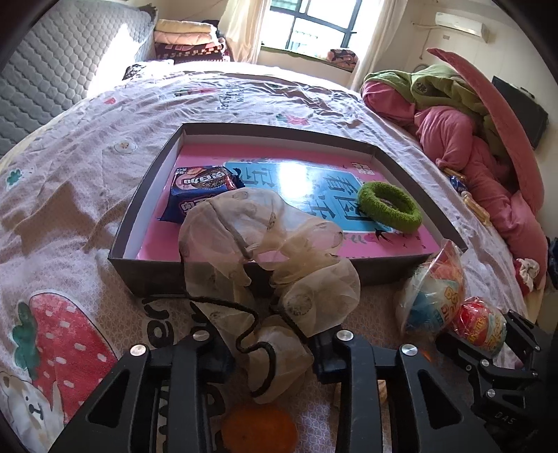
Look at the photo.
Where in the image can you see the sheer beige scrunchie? (258, 244)
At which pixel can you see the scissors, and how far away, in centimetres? not in frame
